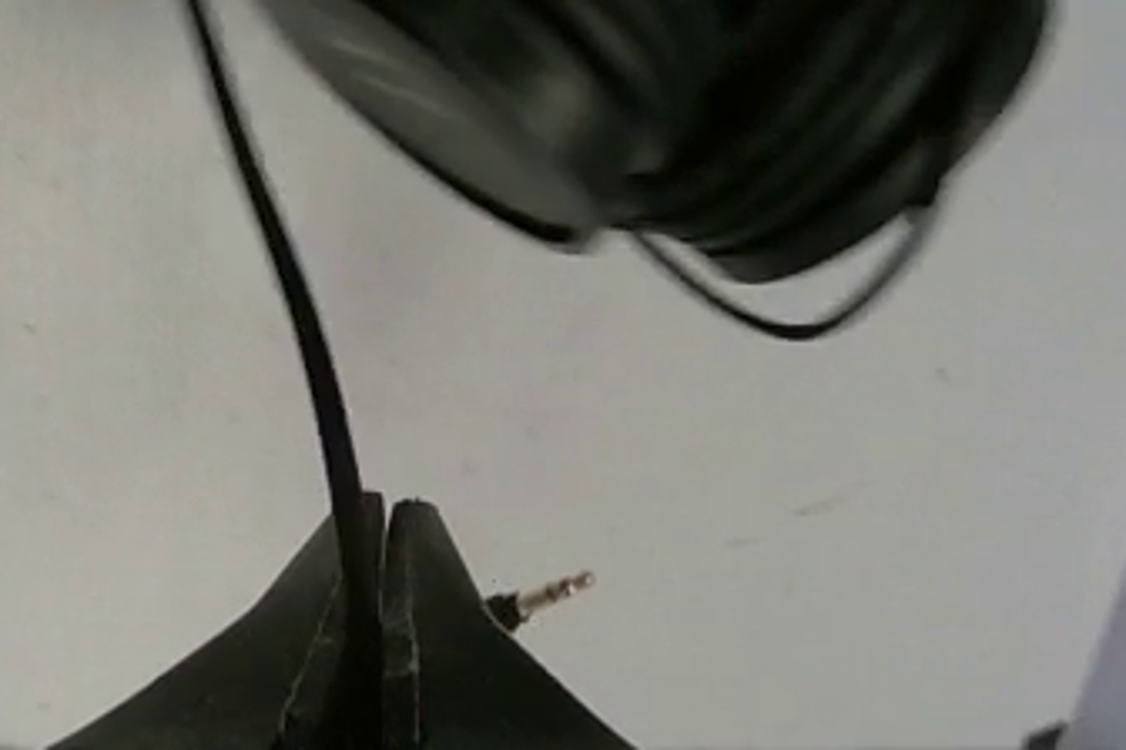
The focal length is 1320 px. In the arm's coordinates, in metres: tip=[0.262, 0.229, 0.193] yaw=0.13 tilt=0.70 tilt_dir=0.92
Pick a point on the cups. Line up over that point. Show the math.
Cups: at (474, 55)
Spot straight below the gripper: (2, 172)
Error right in the picture ≈ 0.034 m
Error up in the picture ≈ 0.044 m
Picture right, in the arm's axes = (cos(yaw), sin(yaw)) = (cos(0.13), sin(0.13)) = (0.992, 0.130)
Picture up, in the arm's axes = (-sin(yaw), cos(yaw)) = (-0.130, 0.992)
Move = error right × picture right + error up × picture up = 0.034 × (0.992, 0.130) + 0.044 × (-0.130, 0.992) = (0.028, 0.048) m
Target = tip + move = (0.262, 0.229) + (0.028, 0.048) = (0.290, 0.277) m
Length of the move = √(0.028² + 0.048²) = 0.056 m
Lined up before moving (within 0.02 m)? 0.056 ≥ 0.02, so no
